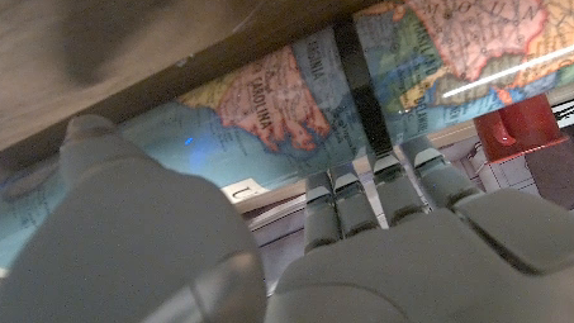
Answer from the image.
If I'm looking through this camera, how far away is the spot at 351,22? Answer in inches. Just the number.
4
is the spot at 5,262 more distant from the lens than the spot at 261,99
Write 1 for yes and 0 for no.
1
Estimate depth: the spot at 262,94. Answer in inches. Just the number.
4
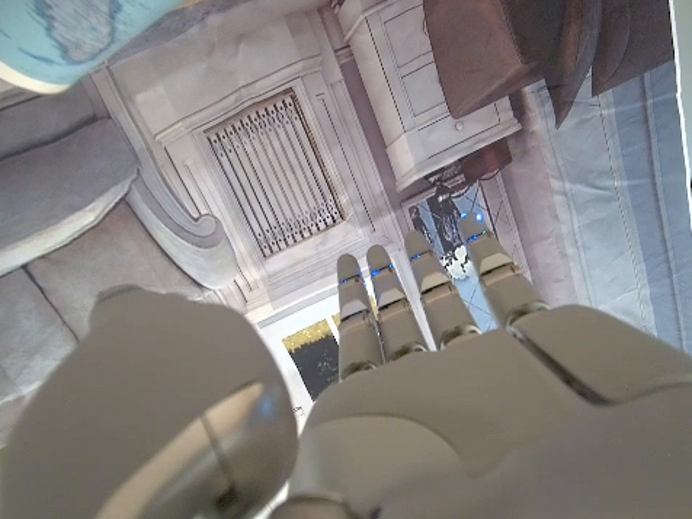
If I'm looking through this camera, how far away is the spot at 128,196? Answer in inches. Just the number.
19
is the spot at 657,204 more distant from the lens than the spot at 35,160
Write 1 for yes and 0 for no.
1
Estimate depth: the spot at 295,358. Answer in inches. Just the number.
21
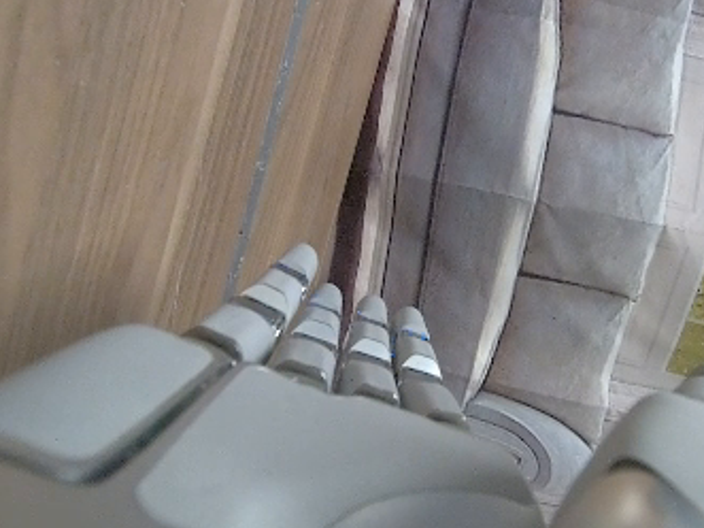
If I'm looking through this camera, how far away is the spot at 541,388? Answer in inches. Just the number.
22
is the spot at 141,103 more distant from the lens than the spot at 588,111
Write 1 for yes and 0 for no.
0
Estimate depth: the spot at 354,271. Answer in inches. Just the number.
23
